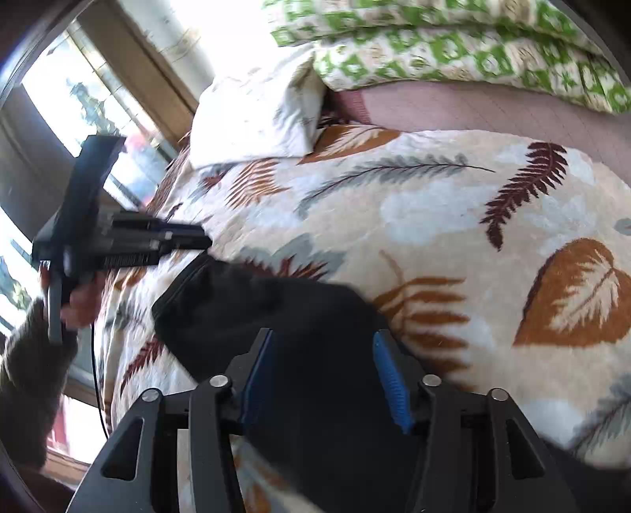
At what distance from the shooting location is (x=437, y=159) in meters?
0.26

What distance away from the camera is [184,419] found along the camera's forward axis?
6.1cm

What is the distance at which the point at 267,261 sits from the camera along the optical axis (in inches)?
11.03

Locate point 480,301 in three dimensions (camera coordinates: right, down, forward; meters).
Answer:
(0.123, 0.023, 0.159)

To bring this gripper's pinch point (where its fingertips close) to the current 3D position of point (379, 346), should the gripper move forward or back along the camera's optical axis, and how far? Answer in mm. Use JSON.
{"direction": "back", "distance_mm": 22}

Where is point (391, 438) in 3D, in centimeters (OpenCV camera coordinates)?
(4.5, 10.8, 12.5)

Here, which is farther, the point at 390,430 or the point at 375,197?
the point at 375,197

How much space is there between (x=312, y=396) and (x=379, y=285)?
10.7 cm

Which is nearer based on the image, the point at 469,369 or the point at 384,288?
the point at 469,369

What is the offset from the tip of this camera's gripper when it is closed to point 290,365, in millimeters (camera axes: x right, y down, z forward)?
(-25, 35, 45)

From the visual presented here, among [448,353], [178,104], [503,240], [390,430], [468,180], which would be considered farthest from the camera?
[178,104]

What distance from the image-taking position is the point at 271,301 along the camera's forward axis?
0.22 metres

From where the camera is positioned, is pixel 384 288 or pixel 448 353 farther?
pixel 384 288

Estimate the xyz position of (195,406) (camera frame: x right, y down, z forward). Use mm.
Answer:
(-41, 43, 61)

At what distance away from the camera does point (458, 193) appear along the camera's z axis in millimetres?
220

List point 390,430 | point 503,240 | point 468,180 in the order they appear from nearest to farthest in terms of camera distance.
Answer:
point 390,430 → point 503,240 → point 468,180

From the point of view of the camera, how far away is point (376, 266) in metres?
0.22

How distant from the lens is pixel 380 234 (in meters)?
0.23

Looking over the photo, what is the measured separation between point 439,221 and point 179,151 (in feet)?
3.82

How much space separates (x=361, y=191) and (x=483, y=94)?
23.5cm

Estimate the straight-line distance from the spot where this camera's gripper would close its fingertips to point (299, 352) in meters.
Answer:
0.06

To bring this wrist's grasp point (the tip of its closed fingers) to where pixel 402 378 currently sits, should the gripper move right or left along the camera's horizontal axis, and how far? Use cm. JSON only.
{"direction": "right", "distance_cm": 2.8}

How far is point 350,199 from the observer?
0.28 m

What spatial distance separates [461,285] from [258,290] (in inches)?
7.14

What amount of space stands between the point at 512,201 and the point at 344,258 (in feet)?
0.63

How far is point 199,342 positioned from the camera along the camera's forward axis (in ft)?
0.70

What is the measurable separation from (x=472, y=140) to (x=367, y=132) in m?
0.17
